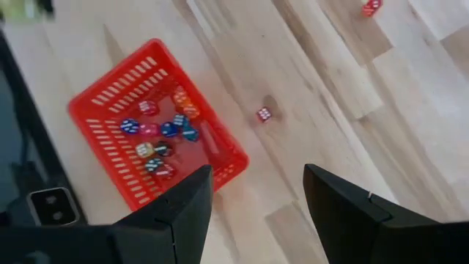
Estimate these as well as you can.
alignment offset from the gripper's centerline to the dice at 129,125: 13.4 cm left, 3.1 cm down
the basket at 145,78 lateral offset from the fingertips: 11.4 cm left
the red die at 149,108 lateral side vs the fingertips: Left
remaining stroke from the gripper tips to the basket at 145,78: 16.9 cm
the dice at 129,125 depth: 26.6 cm
